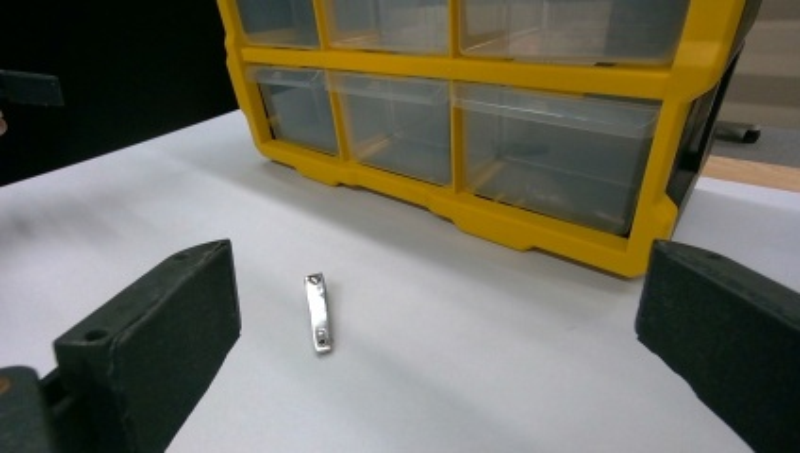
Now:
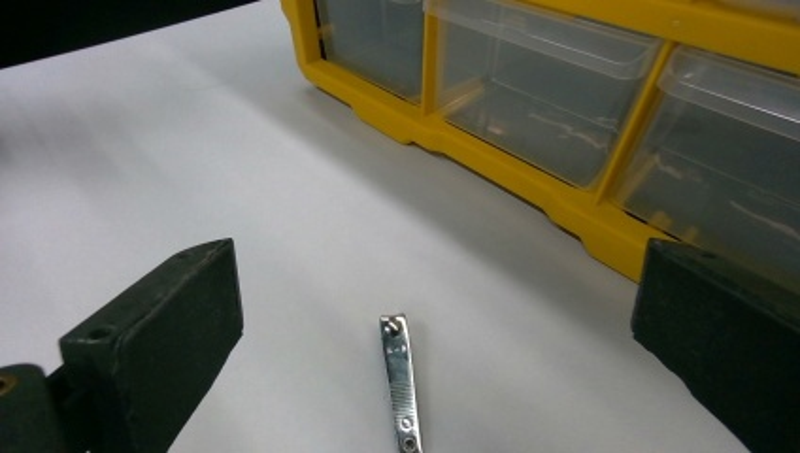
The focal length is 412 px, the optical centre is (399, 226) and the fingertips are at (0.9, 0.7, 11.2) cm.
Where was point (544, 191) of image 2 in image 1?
[423, 193]
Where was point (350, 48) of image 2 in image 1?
[292, 128]
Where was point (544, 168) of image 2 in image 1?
[423, 179]
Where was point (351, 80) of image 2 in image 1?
[295, 149]
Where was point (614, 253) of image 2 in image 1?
[476, 225]
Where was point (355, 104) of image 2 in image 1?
[298, 165]
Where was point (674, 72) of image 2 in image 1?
[458, 95]
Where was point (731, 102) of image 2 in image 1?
[494, 107]
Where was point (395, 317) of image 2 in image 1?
[316, 276]
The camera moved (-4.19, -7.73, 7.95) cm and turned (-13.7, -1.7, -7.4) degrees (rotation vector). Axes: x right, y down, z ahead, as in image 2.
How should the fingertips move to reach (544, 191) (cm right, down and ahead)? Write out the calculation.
Same point in image 1: (423, 193)
Lens distortion: small
Corrected for the turn = (423, 193) rotated by (13.7, 1.7, 7.4) degrees = (448, 94)
Disparity in y = 94 − 191 = -97 px
Pixels from centre = 94 − 226 = -132 px
Depth = (focal length × move down − pixels from centre × move ahead) ÷ disparity = (412 × (-7.73) − (-132) × 7.95) ÷ (-97) = (-3184.76 − (-1049.4)) ÷ (-97) = -2135.36 ÷ (-97) = 22.0 cm
Right of the camera = (x − centre x) × depth ÷ focal length = (544 − 399) × 22.0 ÷ 412 = 7.7 cm
Down from the camera = (y − centre y) × depth ÷ focal length = (191 − 226) × 22.0 ÷ 412 = -1.9 cm
From the fingertips = (right, down, depth) − fingertips = (7.7, -1.9, 22.0) − (0.9, 0.7, 11.2) = (6.8, -2.6, 10.8) cm
Between the fingers? no
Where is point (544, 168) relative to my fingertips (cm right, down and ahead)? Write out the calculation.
Same point in image 1: (423, 179)
Lens distortion: small
Corrected for the turn = (423, 179) rotated by (13.7, 1.7, 7.4) degrees = (450, 79)
Disparity in x = 450 − 544 = -94 px
Pixels from centre = 450 − 399 = 51 px
Depth = (focal length × move right − pixels from centre × move ahead) ÷ disparity = (412 × (-4.19) − 51 × 7.95) ÷ (-94) = (-1726.28 − 405.45) ÷ (-94) = -2131.73 ÷ (-94) = 22.7 cm
Right of the camera = (x − centre x) × depth ÷ focal length = (544 − 399) × 22.7 ÷ 412 = 8.0 cm
Down from the camera = (y − centre y) × depth ÷ focal length = (168 − 226) × 22.7 ÷ 412 = -3.2 cm
From the fingertips = (right, down, depth) − fingertips = (8.0, -3.2, 22.7) − (0.9, 0.7, 11.2) = (7.1, -3.9, 11.5) cm
Between the fingers? no
